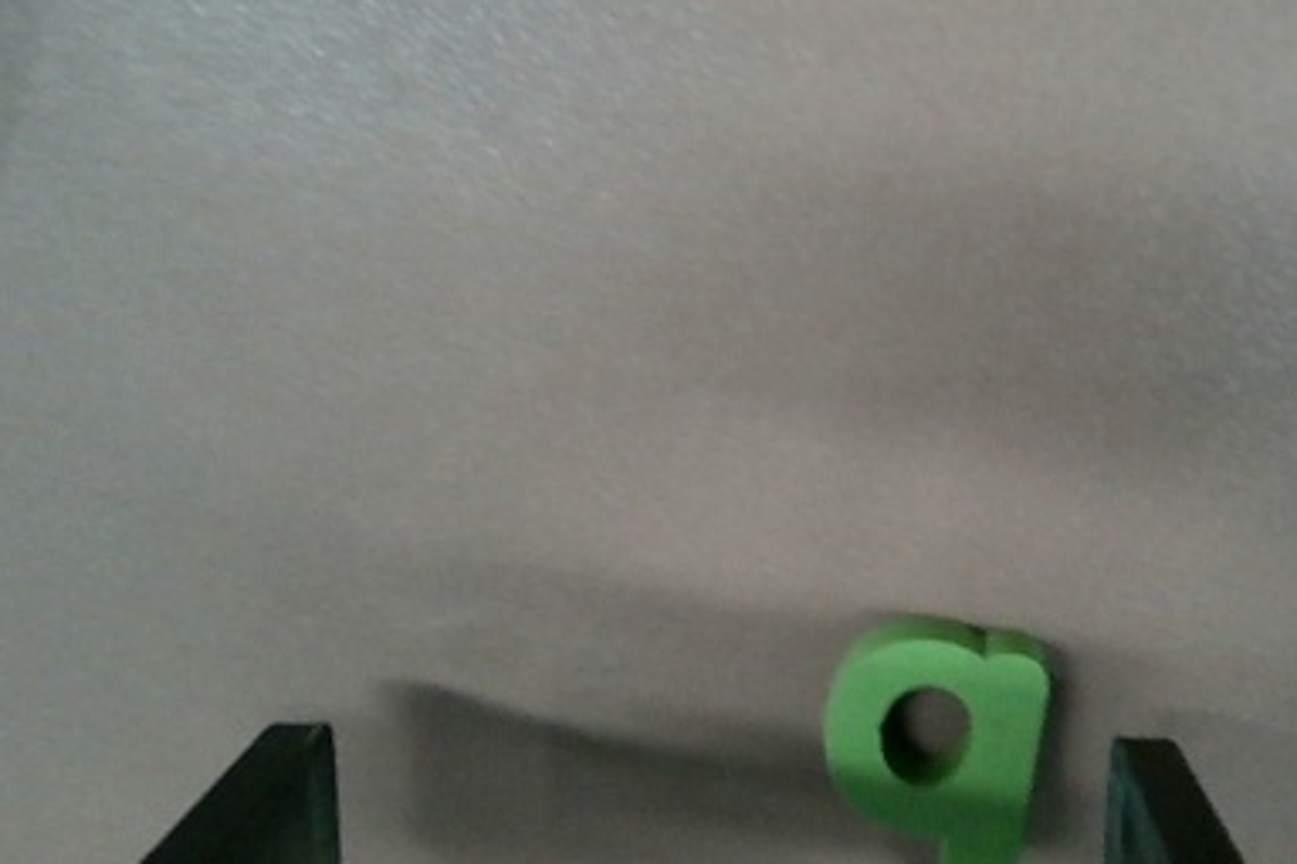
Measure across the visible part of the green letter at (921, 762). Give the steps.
Real size ≈ 2.3 cm
Endpoints: (827, 746), (1030, 782)
Apparent size = √((1030 - 827)² + (782 - 746)²) = 206 px
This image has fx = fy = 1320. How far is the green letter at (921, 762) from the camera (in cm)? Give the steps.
Depth = focal length × real size / apparent size = 1320 × 2.3 / 206 = 14.7 cm
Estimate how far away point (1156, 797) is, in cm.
13.3
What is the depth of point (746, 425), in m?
0.15
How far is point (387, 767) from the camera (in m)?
0.16
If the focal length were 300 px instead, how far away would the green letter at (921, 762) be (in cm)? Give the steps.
Depth = focal length × real size / apparent size = 300 × 2.3 / 206 = 3.3 cm
